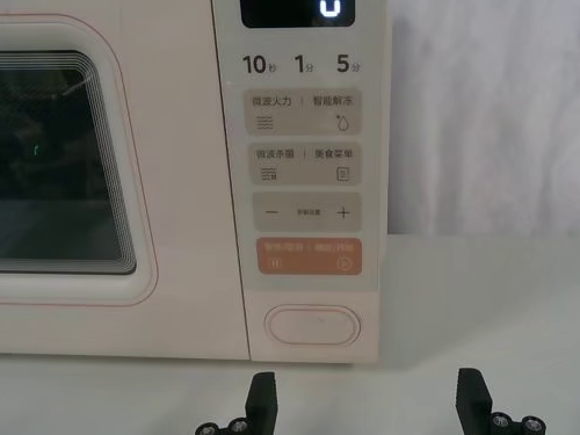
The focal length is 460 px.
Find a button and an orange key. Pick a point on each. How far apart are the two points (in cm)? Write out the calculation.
Button: pixel (312, 325), depth ≈ 27.6 cm
Orange key: pixel (309, 260), depth ≈ 25.8 cm
Difference in the image plane ≈ 4.0 cm
Depth difference = 27.6 − 25.8 = 1.8 cm
Total distance = √(difference in the image plane² + depth difference²) = √(4.0² + 1.8²) = 4.4 cm
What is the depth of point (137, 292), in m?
0.274
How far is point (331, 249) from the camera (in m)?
0.255
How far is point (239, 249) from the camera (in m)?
0.258
